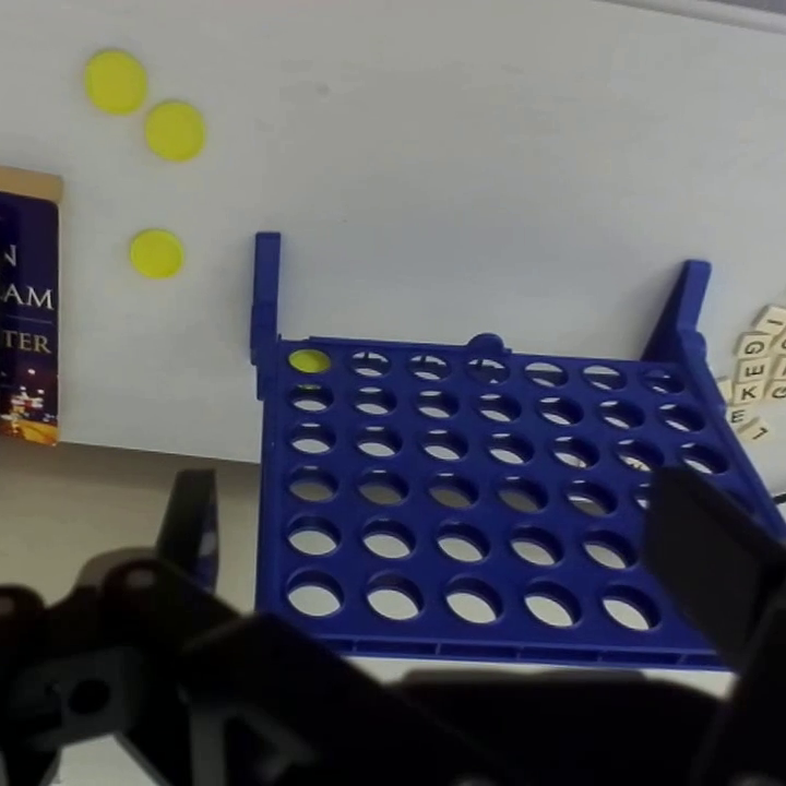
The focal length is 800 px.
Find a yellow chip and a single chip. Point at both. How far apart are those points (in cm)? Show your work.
Yellow chip: pixel (308, 360), depth ~ 47.2 cm
Single chip: pixel (156, 253), depth ~ 49.1 cm
Offset in the image plane ~ 11.4 cm
Depth offset = 49.1 - 47.2 = 1.9 cm
Distance = sqrt(offset in the image plane**2 + depth offset**2) = sqrt(11.4**2 + 1.9**2) = 11.6 cm
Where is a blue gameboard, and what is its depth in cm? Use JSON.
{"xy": [350, 534], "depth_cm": 37.2}
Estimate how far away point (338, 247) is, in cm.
48.9
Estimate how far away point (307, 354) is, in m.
0.476
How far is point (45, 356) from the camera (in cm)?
51.0
